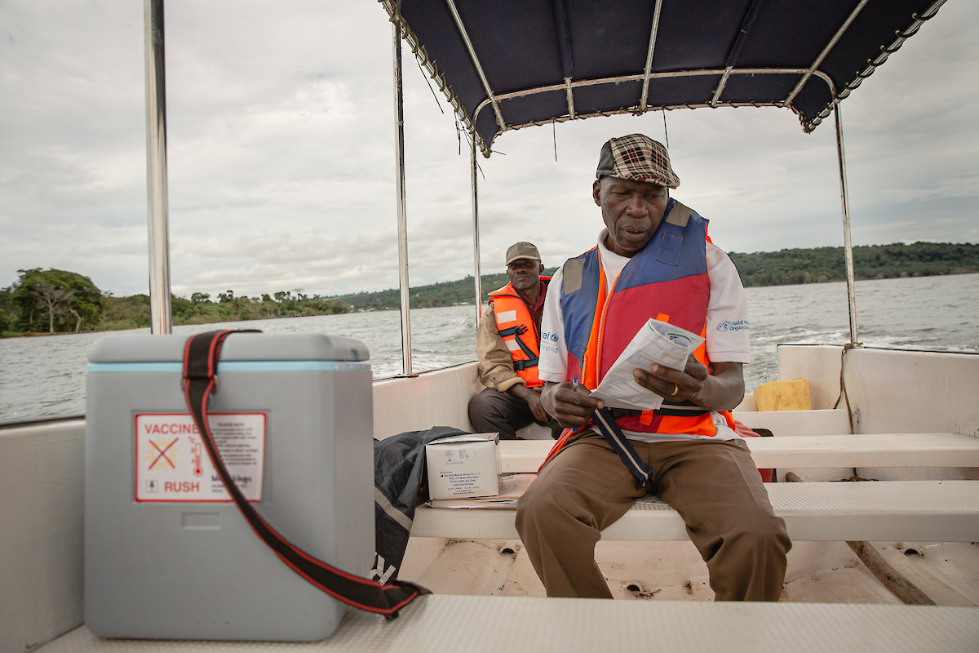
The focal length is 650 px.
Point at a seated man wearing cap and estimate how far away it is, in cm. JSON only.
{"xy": [666, 436], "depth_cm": 160.4}
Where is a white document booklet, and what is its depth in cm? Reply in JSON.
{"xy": [644, 357], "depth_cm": 137.5}
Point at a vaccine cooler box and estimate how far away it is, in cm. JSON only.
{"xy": [190, 509], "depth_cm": 93.4}
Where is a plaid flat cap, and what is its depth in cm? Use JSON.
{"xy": [636, 161], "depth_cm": 168.7}
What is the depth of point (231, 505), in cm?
92.8
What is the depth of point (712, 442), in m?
1.58
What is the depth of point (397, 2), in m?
2.20
